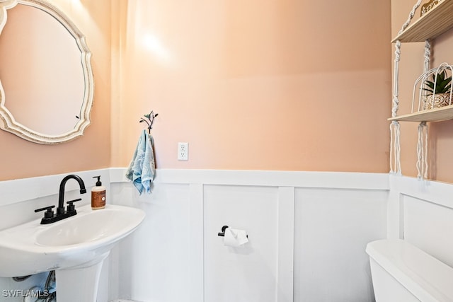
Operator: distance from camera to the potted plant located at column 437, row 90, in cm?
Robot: 91.0
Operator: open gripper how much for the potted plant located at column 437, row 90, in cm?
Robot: 11.0
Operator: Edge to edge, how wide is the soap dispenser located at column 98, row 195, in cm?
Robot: 7.1
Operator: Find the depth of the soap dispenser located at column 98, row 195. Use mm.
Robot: 1240
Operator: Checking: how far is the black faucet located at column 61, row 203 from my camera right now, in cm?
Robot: 108.9
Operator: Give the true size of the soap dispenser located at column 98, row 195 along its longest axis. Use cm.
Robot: 17.1
